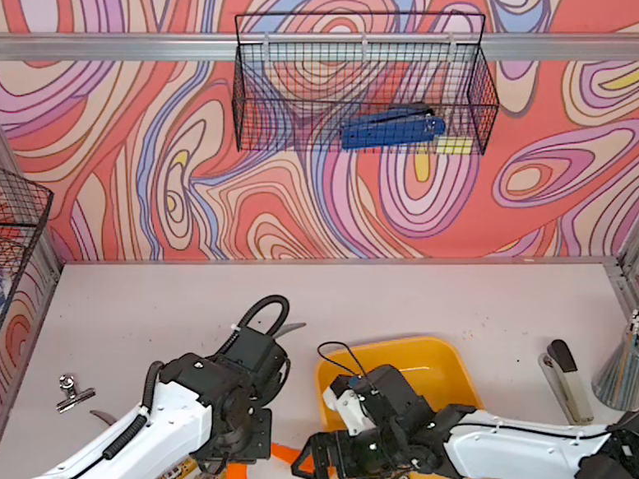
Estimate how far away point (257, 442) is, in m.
0.758
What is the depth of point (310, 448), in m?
0.814
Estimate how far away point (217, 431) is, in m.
0.605
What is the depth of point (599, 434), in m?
0.528
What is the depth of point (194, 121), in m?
1.035
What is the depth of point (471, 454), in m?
0.639
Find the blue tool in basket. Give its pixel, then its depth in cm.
(422, 123), 88.1 cm
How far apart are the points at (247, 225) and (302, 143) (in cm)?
21.0
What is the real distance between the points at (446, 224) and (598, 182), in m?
0.286
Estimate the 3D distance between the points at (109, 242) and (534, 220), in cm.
85.6
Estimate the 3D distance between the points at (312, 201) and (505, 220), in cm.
38.7
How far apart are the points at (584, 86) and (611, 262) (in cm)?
42.0
